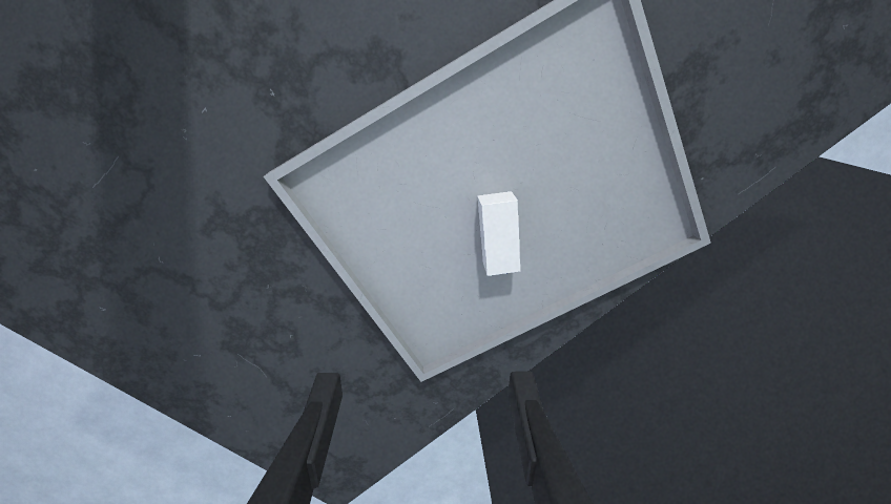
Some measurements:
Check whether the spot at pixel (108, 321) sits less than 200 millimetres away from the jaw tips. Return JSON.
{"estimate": false}
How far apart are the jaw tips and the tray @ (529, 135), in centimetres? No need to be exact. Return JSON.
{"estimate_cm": 25}
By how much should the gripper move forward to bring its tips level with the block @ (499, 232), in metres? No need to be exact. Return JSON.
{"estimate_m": 0.21}
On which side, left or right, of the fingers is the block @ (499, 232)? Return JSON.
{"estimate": "right"}
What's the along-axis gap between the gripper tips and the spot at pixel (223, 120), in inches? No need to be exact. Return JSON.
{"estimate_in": 9}
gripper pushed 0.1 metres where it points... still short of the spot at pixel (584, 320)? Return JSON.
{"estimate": true}
